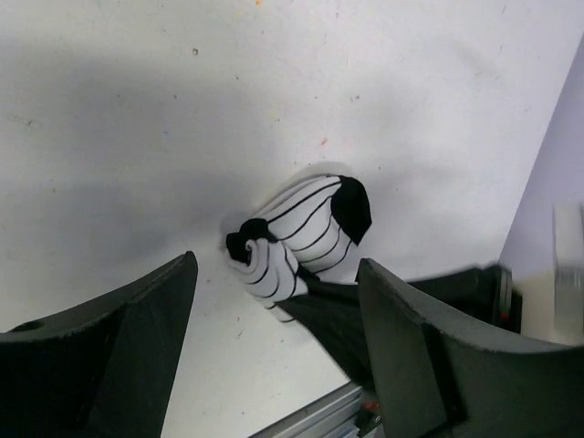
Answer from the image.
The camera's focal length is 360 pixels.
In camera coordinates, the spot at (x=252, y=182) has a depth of 21 cm.
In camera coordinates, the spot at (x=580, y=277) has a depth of 13 cm.
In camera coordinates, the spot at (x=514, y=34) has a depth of 38 cm.
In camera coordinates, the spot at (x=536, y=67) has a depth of 45 cm.
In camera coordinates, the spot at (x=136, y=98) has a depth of 16 cm.
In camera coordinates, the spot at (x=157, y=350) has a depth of 11 cm.
